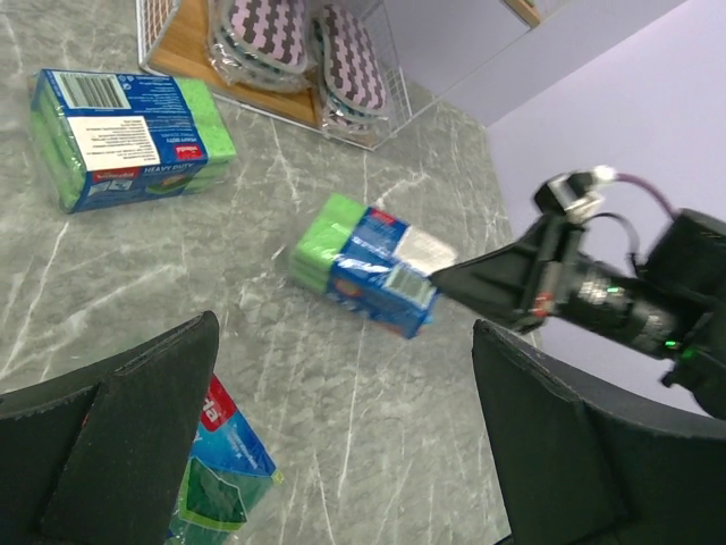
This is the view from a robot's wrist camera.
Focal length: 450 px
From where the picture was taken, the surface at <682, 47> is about 28 inches away.
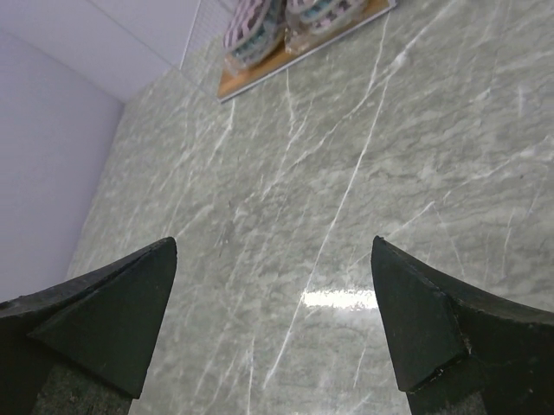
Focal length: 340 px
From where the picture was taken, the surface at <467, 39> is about 12 inches away.
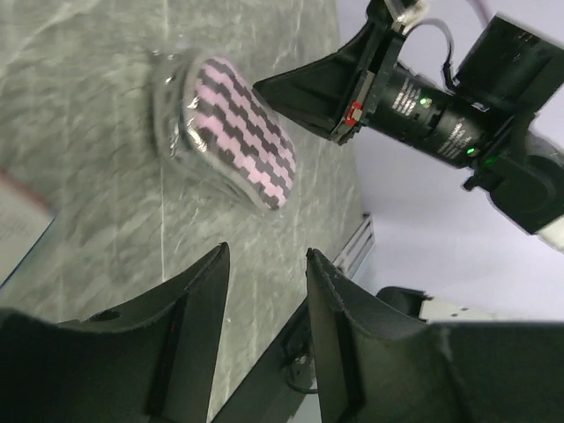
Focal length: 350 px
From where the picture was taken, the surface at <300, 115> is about 12 inches away.
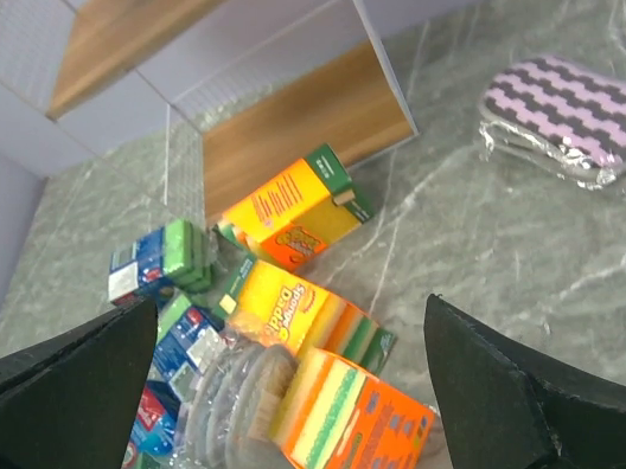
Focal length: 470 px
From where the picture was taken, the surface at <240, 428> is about 12 inches away.
